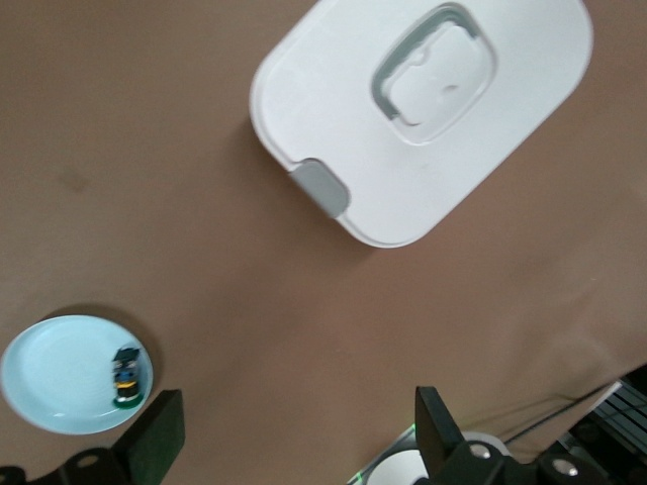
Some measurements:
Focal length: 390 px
range to point (541,394): 0.722 m
real distance point (541,394) to point (117,359): 0.720 m
distance between point (188,227) and point (418,137): 0.320 m
point (117,359) distance from lens: 0.528 m
